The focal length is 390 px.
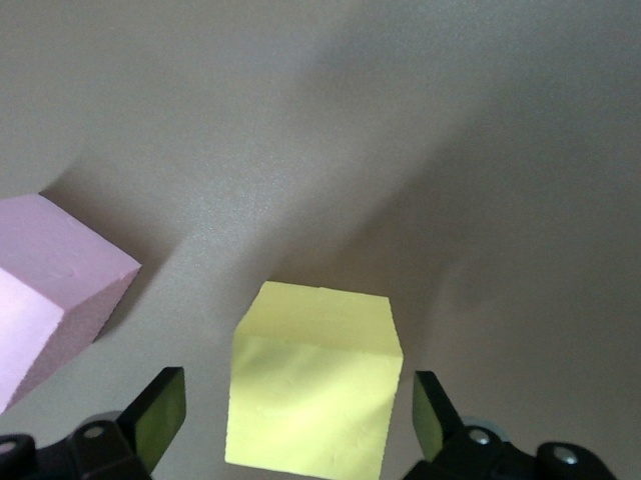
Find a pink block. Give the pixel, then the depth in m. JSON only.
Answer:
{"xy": [55, 294], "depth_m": 0.148}

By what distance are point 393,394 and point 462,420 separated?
0.030m

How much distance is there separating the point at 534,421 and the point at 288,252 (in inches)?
6.45

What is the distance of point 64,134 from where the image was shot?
0.187 meters

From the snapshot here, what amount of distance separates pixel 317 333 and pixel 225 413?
0.110 metres

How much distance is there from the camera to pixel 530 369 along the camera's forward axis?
204 mm

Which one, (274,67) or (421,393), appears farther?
(274,67)

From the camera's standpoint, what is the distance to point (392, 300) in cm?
19.9

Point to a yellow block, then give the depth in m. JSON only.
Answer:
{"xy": [312, 385], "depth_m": 0.144}

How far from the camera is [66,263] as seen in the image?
0.166 metres

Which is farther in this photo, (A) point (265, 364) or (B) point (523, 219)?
(B) point (523, 219)

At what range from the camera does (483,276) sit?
0.193 meters

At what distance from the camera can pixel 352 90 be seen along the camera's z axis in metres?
0.176

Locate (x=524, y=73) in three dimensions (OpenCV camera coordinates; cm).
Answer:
(8.9, -7.6, 17.0)

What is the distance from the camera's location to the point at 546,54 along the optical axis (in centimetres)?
16.8

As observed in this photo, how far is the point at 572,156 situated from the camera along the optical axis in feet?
0.581

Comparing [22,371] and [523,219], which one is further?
[523,219]

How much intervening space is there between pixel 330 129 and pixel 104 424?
0.466ft

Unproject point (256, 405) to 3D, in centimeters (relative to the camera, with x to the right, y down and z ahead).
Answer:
(-2.5, 6.1, 14.6)
